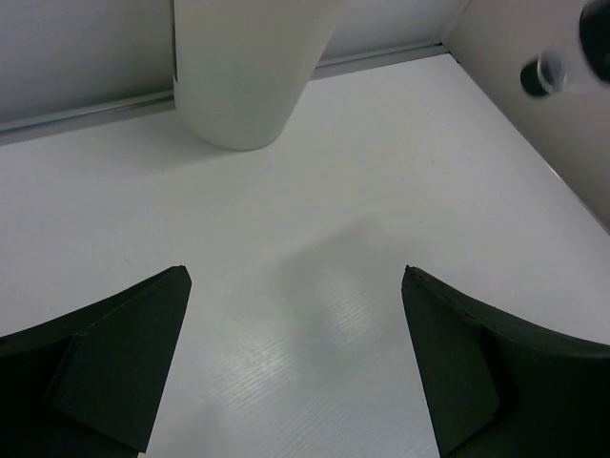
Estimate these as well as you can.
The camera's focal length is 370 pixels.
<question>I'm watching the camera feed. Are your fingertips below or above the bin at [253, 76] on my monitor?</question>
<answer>Below</answer>
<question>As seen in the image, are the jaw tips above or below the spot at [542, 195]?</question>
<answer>Below</answer>
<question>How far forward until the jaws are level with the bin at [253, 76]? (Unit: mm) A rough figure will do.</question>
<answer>290</answer>
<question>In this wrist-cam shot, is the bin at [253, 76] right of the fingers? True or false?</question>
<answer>False</answer>
